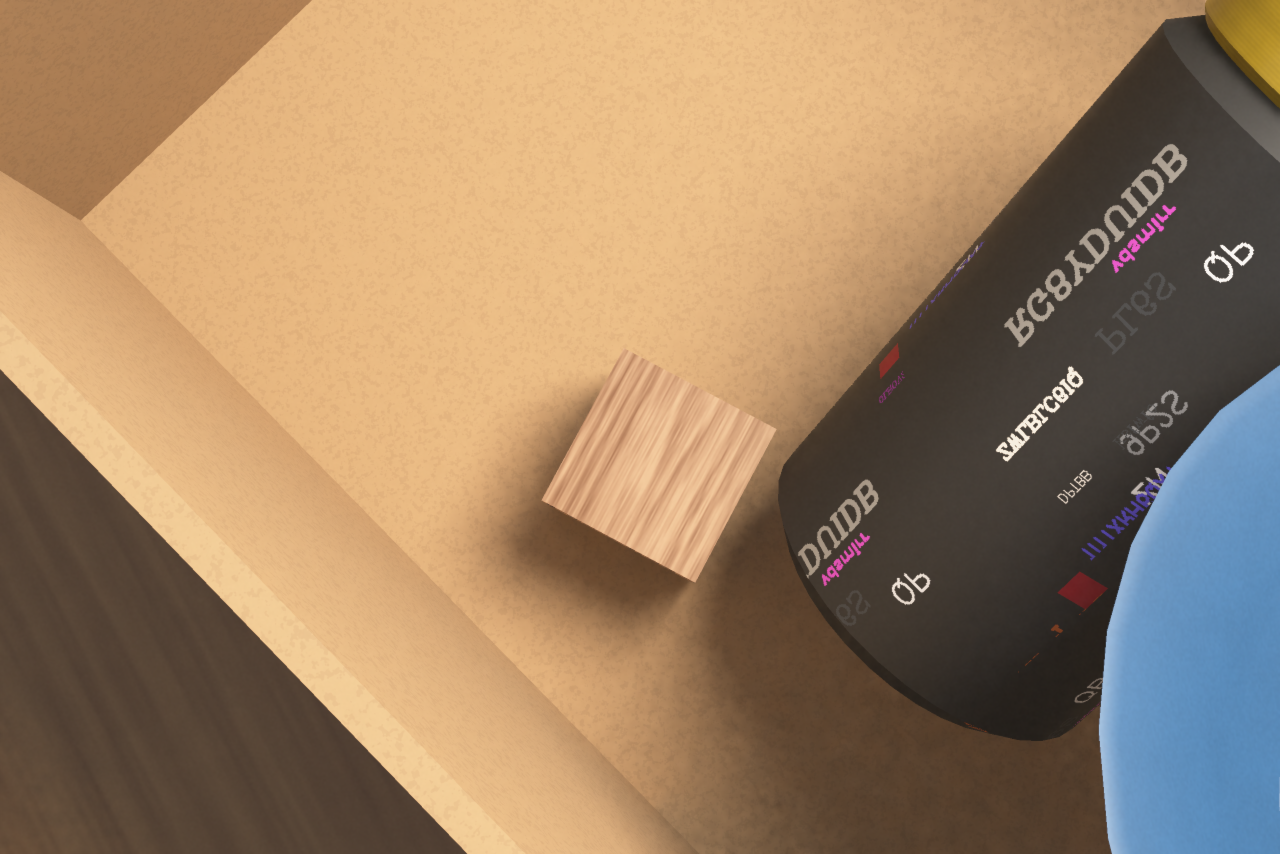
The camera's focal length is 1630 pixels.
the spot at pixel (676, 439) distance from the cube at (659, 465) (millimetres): 7
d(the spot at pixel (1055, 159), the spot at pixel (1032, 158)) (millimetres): 96
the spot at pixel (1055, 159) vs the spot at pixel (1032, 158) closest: spot at pixel (1055, 159)
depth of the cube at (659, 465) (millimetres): 350
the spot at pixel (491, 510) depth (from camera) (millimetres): 386
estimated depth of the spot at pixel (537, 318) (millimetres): 390
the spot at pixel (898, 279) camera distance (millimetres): 391
